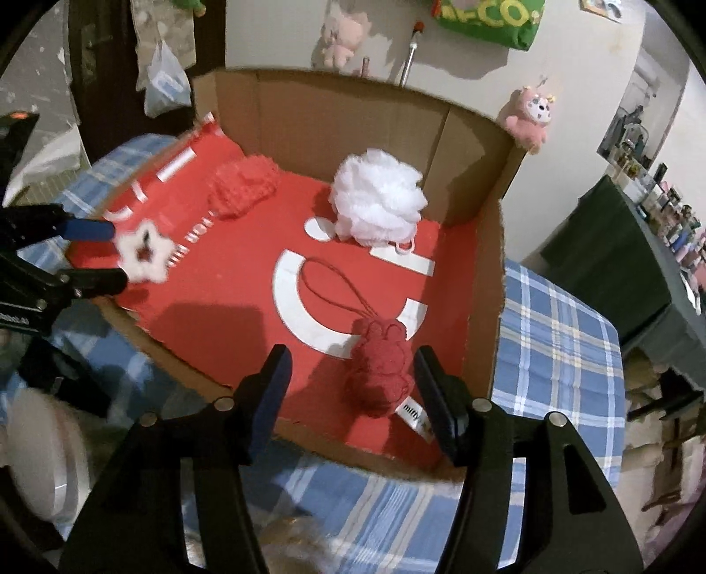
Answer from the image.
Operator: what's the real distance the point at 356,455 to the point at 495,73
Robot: 113.0 cm
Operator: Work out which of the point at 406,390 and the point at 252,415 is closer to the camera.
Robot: The point at 252,415
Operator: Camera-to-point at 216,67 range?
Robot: 92.6 cm
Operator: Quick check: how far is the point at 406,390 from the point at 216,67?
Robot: 155.0 cm
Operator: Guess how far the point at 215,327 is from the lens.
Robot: 19.4 cm
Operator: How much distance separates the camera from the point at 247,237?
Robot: 25.3 cm
